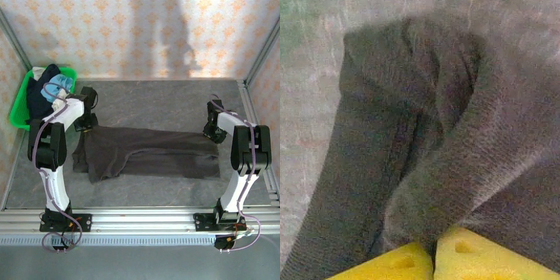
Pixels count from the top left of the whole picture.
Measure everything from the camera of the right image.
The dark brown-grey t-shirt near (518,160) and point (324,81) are 6.3 cm apart.
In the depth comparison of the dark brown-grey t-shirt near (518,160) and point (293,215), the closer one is the dark brown-grey t-shirt near (518,160).
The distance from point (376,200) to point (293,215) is 3.3 cm.
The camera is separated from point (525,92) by 11.3 cm.
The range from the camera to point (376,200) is 13.2 cm.
